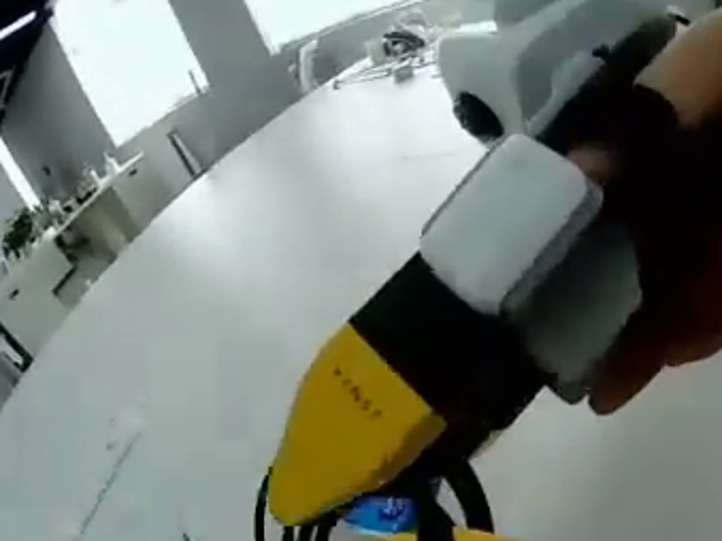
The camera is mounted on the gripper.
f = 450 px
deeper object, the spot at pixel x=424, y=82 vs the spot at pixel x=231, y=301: spot at pixel x=424, y=82
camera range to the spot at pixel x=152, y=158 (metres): 3.22
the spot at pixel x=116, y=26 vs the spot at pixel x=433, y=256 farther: spot at pixel x=116, y=26
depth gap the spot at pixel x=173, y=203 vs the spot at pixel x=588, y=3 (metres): 0.95
